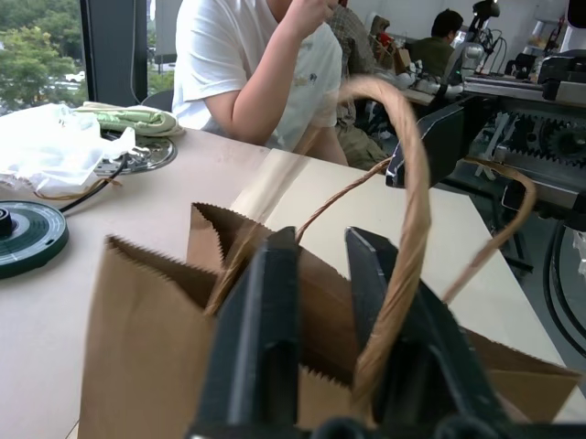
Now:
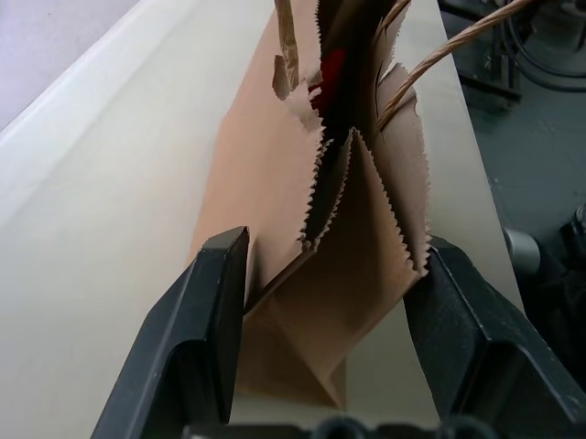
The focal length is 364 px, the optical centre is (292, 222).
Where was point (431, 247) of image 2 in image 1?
on the gripper
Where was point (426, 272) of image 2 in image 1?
on the gripper
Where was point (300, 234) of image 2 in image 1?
moved
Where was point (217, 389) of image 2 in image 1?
on the gripper
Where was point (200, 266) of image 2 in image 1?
on the gripper
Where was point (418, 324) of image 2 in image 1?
on the gripper
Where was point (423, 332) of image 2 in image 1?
on the gripper
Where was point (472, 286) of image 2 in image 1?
on the gripper
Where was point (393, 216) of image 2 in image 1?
moved
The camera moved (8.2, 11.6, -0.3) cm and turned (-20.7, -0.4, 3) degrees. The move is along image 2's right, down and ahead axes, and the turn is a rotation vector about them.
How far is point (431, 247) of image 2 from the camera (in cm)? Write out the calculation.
Same point in image 1: it moves with the camera, so can't triangulate
Depth by eye ~ 7.3 cm
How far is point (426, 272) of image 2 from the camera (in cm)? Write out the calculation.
Same point in image 1: it moves with the camera, so can't triangulate
Depth by eye ~ 7.2 cm
